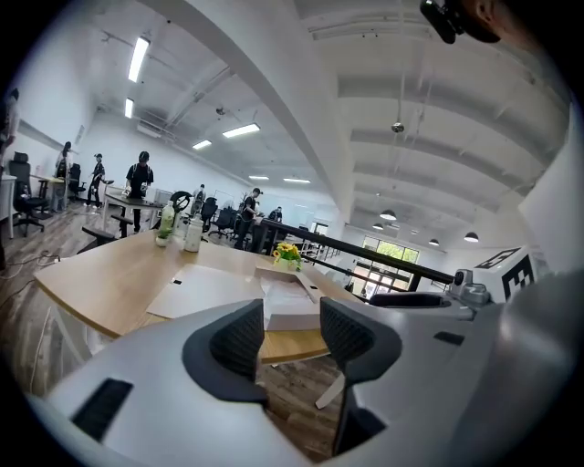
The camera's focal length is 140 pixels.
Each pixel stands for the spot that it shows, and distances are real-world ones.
**Measure the spot at x=192, y=309 to the spot at x=311, y=154, straight line. Roughly is fine.**
2.3 m.

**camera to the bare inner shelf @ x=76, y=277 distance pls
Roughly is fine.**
Not in frame.

**Where in the image do you see any box, and how far from the camera (in metres)?**
x=297, y=306, 0.4 m

**Measure the spot at x=222, y=242 to the spot at x=348, y=116, straight line. Roughly is fine.**
4.5 m.

